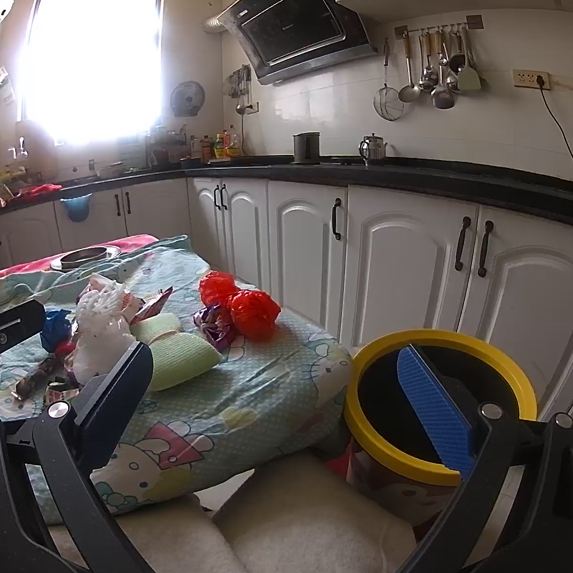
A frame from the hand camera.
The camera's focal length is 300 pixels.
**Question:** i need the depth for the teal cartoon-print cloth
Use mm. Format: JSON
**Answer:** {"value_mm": 270}

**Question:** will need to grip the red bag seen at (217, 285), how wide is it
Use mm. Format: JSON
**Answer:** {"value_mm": 53}

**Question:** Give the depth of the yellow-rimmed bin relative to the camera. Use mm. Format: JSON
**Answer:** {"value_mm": 223}

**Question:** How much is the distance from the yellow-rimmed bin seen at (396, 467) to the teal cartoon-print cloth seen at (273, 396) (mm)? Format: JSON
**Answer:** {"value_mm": 144}

